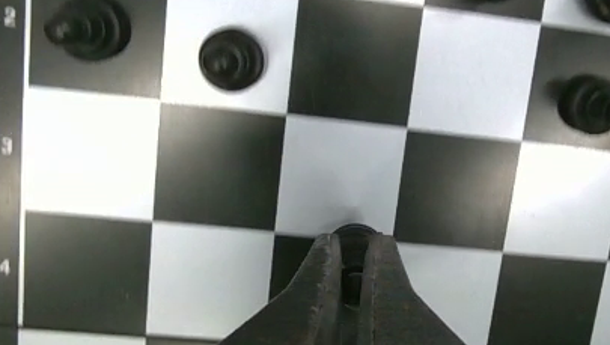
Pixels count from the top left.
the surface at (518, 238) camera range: 7.0 in
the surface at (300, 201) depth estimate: 6.9 in
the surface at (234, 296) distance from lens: 7.1 in
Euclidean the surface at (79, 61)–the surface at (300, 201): 2.5 in
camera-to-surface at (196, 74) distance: 6.6 in
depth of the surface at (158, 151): 6.8 in
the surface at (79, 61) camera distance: 6.6 in
